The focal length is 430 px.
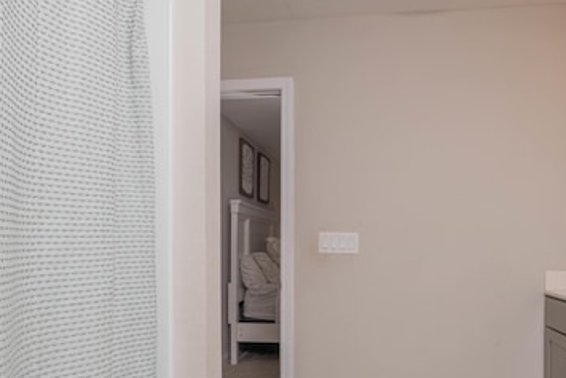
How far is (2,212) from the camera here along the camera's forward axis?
67 centimetres

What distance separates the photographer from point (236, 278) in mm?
3992

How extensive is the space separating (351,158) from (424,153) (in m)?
0.39

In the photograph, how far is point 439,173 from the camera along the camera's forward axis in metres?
2.27

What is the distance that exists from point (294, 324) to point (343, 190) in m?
0.78

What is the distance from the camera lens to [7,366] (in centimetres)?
65

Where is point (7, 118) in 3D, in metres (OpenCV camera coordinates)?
(-0.42, -0.10, 0.70)

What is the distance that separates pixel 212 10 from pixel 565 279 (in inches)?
80.8

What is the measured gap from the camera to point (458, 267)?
218 cm

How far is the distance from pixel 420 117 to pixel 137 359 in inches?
74.3

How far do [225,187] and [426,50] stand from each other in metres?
2.43

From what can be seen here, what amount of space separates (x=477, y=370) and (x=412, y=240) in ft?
2.51

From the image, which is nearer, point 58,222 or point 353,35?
point 58,222

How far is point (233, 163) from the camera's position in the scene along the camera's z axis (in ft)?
15.0

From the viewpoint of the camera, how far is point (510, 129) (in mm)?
2232

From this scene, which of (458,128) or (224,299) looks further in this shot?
(224,299)

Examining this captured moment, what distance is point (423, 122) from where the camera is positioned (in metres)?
2.32

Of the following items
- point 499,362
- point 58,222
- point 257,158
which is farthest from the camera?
point 257,158

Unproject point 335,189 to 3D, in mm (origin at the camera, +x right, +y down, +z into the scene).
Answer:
(294, 10, 2339)

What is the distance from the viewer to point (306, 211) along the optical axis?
2348 mm

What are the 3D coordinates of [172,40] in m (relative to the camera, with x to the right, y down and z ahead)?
(-0.28, -0.37, 1.17)

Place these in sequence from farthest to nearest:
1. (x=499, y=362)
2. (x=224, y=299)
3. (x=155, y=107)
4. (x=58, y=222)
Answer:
(x=224, y=299), (x=499, y=362), (x=155, y=107), (x=58, y=222)

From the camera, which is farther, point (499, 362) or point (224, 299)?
point (224, 299)
